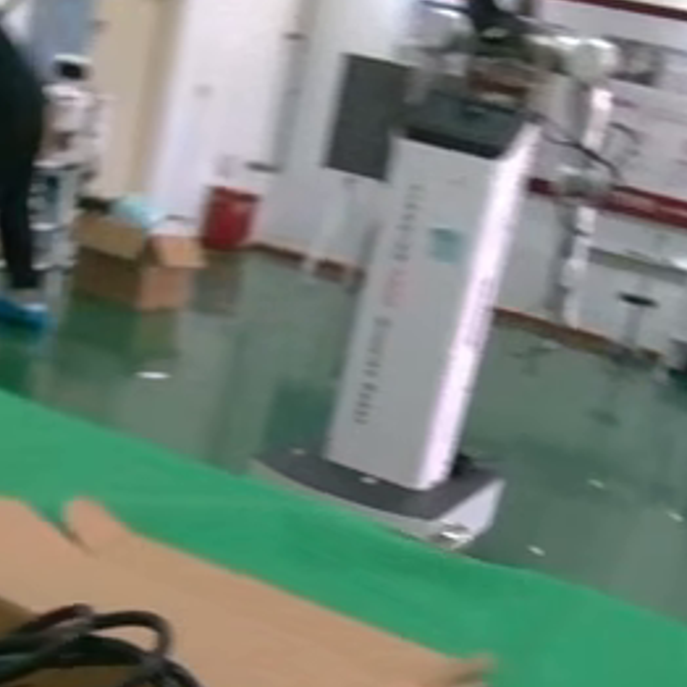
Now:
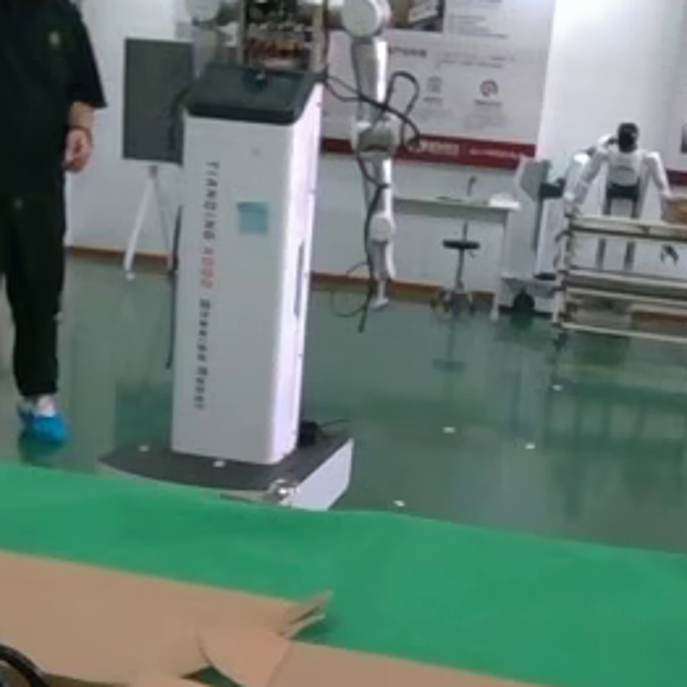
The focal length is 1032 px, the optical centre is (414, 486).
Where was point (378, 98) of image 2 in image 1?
[589, 146]
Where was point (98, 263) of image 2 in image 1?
[280, 263]
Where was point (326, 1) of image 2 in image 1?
[553, 43]
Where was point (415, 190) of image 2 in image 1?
[602, 239]
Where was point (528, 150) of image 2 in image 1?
out of view
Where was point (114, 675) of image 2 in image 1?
out of view
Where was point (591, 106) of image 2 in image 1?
out of view
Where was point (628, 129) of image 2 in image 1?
out of view
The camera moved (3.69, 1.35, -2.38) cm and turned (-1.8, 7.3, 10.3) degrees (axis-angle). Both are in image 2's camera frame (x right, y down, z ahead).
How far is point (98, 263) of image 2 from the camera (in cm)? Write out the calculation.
In image 1: (280, 263)
Lens distortion: small
Without the rotation = (280, 263) rotated by (1.8, -7.3, -10.3) degrees = (100, 263)
Parallax in x = 100 - 98 = 2 px, too small to triangulate
Estimated depth ≈ 734.7 cm
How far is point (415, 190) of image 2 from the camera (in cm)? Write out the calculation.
In image 1: (602, 239)
Lens distortion: small
Without the rotation = (602, 239) rotated by (1.8, -7.3, -10.3) degrees = (421, 190)
Parallax in x = 421 - 415 = 6 px, too small to triangulate
Estimated depth ≈ 681.1 cm
